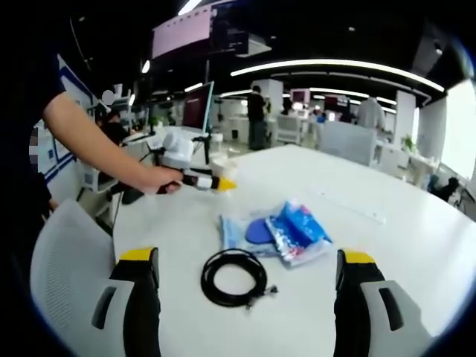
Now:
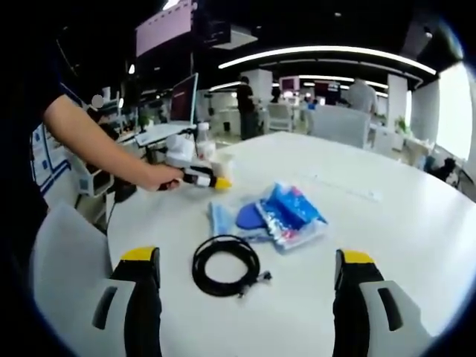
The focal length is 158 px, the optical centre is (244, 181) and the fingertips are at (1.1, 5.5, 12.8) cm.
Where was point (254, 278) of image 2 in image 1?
[261, 291]
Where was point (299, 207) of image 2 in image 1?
[307, 226]
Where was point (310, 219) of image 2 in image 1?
[317, 239]
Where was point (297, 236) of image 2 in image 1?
[304, 253]
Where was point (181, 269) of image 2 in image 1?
[191, 279]
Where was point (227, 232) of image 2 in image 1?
[236, 246]
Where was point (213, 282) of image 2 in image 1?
[221, 294]
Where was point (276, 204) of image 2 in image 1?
[285, 221]
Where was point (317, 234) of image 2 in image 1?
[322, 252]
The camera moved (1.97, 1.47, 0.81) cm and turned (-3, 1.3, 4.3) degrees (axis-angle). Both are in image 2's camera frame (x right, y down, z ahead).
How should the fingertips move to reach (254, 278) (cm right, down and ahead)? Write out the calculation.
Same point in image 1: (261, 291)
Lens distortion: too large to triangulate
Depth by eye ≈ 19.6 cm
Right of the camera ≈ 1.3 cm
Down from the camera ≈ 13.9 cm
From the fingertips = (right, down, depth) - fingertips = (1.3, 13.9, 19.6) - (1.1, 5.5, 12.8) = (0.2, 8.4, 6.8) cm
If I closed now, would that point be between the fingertips? no
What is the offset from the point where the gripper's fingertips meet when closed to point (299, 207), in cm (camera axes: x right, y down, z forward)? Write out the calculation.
Same point in image 1: (307, 226)
Lens distortion: small
Corrected for the turn = (307, 226) rotated by (3, -1.3, -4.3) degrees = (305, 212)
Parallax in x = 305 - 299 = 6 px, too small to triangulate
Depth by eye ≈ 29.9 cm
Right of the camera ≈ 10.9 cm
Down from the camera ≈ 5.2 cm
From the fingertips = (right, down, depth) - fingertips = (10.9, 5.2, 29.9) - (1.1, 5.5, 12.8) = (9.8, -0.3, 17.1) cm
If I closed now, would that point be between the fingertips? no
